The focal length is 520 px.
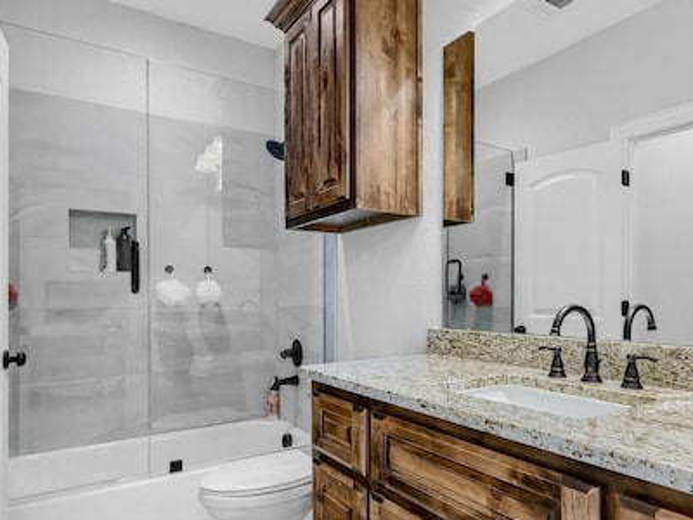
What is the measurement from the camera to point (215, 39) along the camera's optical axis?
3193 millimetres

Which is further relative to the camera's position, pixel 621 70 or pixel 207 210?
pixel 207 210

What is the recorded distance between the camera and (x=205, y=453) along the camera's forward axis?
114 inches

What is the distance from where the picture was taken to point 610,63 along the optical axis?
57.2 inches

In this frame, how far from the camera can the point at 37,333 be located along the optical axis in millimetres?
2670

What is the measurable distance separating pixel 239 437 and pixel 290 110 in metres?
1.86

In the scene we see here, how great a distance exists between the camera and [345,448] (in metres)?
1.43

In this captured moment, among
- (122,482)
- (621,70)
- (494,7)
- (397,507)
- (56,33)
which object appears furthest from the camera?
(56,33)

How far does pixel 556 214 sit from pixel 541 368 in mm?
481

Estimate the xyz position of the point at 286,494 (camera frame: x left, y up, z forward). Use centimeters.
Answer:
(22, -90, 193)

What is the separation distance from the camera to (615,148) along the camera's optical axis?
1434 mm

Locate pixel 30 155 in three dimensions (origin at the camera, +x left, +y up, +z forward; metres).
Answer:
(1.55, 0.51, 2.74)

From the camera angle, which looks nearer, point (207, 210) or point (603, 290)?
point (603, 290)

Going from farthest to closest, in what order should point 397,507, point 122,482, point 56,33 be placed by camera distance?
point 56,33 > point 122,482 > point 397,507

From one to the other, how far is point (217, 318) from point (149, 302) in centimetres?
38

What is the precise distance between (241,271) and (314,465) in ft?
5.72

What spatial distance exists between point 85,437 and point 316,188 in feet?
5.97

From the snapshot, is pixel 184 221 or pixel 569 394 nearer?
pixel 569 394

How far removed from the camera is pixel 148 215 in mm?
2961

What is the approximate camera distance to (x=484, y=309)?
5.95ft

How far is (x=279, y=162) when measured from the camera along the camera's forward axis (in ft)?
10.5

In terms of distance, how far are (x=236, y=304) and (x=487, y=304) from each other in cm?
177

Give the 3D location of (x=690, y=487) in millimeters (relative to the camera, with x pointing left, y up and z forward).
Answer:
(-459, -304, 639)
